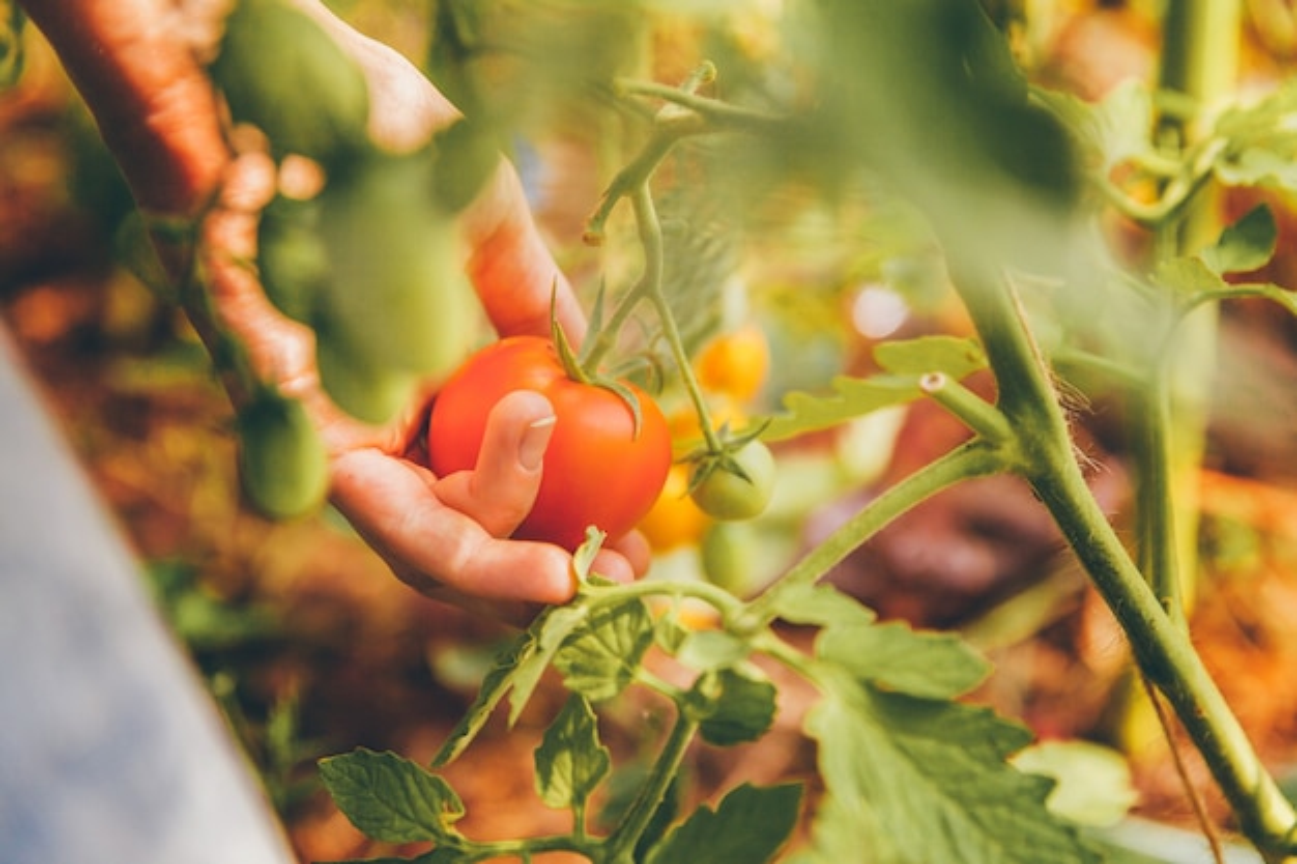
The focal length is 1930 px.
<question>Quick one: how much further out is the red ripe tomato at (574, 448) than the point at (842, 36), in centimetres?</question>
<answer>19.1 cm</answer>
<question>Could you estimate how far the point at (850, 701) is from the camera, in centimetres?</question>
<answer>51.4 cm</answer>
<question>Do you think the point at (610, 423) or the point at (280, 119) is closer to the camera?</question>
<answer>the point at (280, 119)</answer>
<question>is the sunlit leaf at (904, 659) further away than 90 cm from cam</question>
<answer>no</answer>
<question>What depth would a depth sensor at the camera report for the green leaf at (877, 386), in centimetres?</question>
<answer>54.4 cm</answer>
